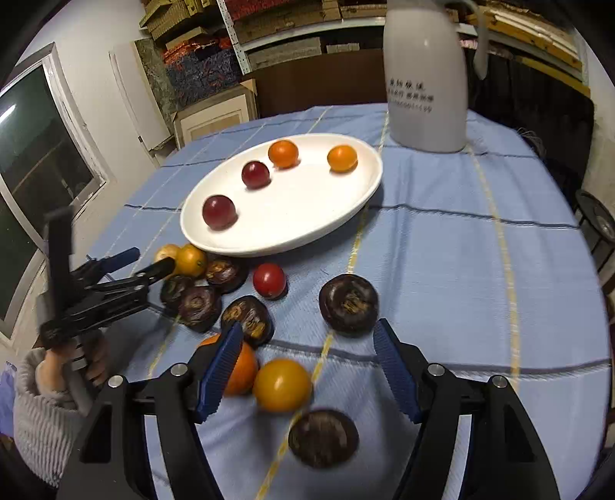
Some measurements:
Operator: Poking the red fruit at x=218, y=209 so it drifts away from the white thermos jug: right or left side, as the camera sees it?
A. left B. right
Robot: B. right
Operator: Trimming the picture from its left side, which would disappear sooner: the white thermos jug or the red fruit at x=218, y=209?
A. the white thermos jug B. the red fruit
Robot: B. the red fruit
Operator: If the gripper traveled in a straight line from the camera to each object, which trip would be shorter, the dark chestnut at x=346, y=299 or the red fruit at x=218, y=209?
A. the red fruit B. the dark chestnut
Robot: B. the dark chestnut
